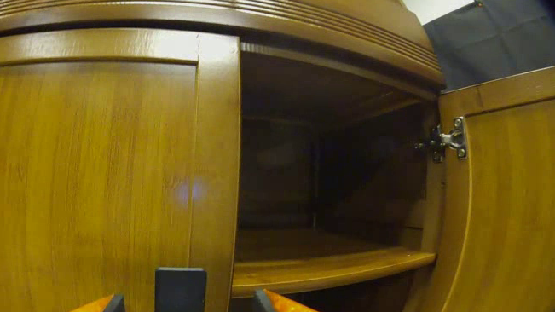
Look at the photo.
From the lens, pixel (111, 263) is about 159 mm away.
In the real scene, pixel (136, 92) and pixel (143, 212) are separated by 105 mm, point to point.
The range from the camera to pixel (222, 54) is 212 mm.
Along the viewing axis, pixel (358, 300) lies beyond pixel (136, 92) by 253 mm.
The distance of pixel (111, 263) from pixel (222, 54) is about 211 mm.
The estimated depth of pixel (375, 26) from the camera is 297 mm.
